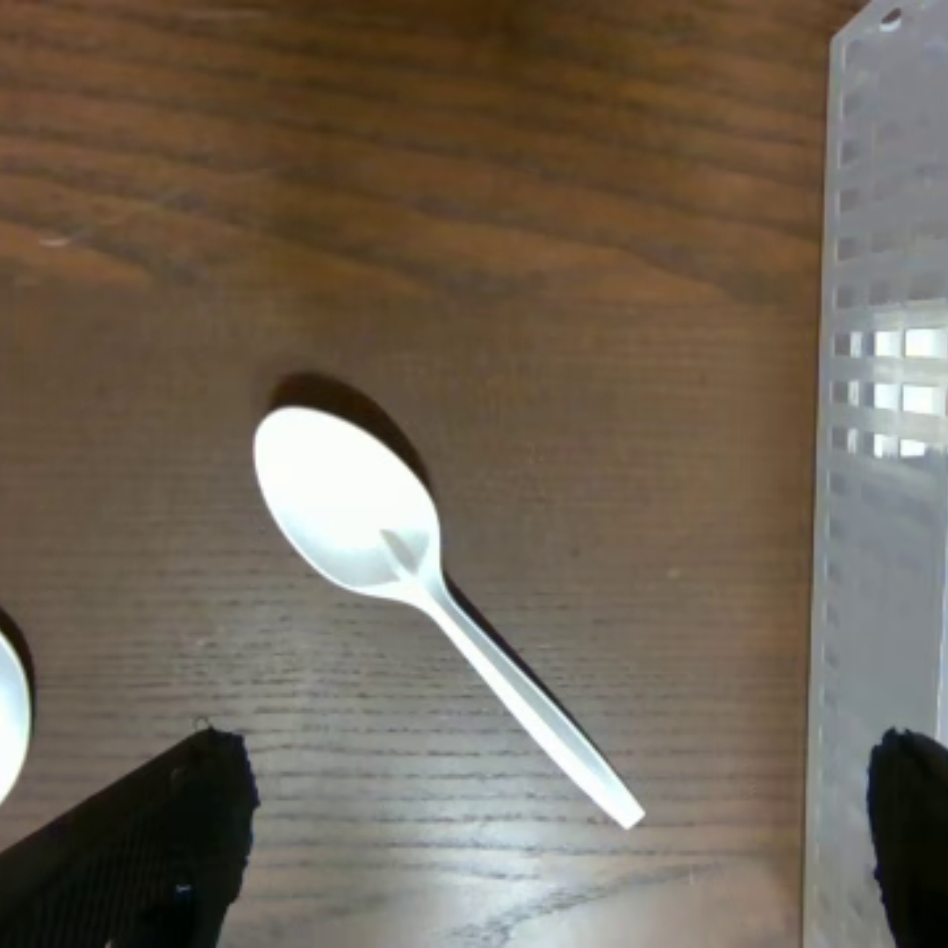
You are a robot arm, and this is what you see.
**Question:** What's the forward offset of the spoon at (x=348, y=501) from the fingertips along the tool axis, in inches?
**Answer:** 5.5

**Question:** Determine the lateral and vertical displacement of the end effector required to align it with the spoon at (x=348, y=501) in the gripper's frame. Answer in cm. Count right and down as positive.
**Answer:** -5.6, 3.8

